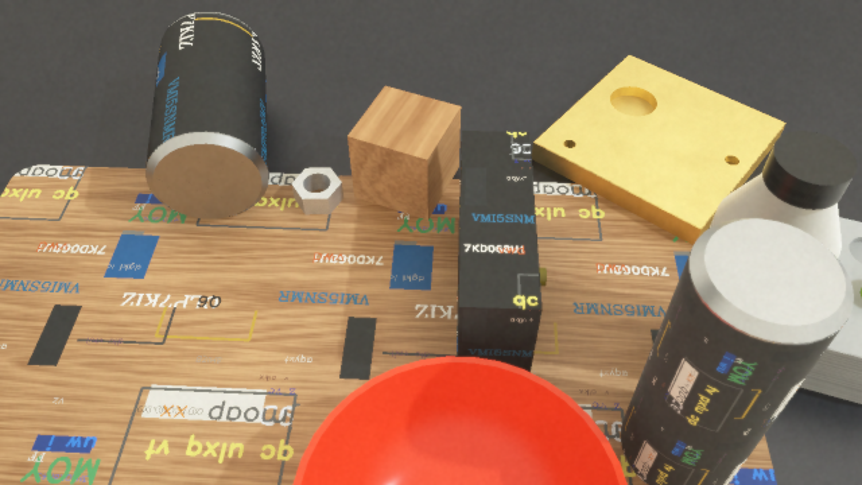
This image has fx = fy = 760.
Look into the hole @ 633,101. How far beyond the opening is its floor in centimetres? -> Roughly 0.7 cm
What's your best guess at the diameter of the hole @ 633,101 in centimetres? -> Roughly 3.0 cm
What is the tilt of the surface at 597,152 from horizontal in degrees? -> Roughly 0°
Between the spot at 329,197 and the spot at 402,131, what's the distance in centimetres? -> Roughly 5.8 cm
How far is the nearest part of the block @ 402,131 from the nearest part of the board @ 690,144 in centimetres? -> Roughly 4.6 cm
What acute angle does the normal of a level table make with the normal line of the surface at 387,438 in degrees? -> Roughly 53°
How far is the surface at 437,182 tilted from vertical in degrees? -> Roughly 0°
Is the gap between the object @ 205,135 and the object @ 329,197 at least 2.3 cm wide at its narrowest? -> No
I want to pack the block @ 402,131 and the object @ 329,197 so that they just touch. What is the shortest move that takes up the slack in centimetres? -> Roughly 0.6 cm
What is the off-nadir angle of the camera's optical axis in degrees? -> Roughly 40°
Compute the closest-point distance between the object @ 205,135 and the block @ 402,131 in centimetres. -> Roughly 4.6 cm
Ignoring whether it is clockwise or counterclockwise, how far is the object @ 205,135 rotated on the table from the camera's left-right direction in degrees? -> Roughly 81°
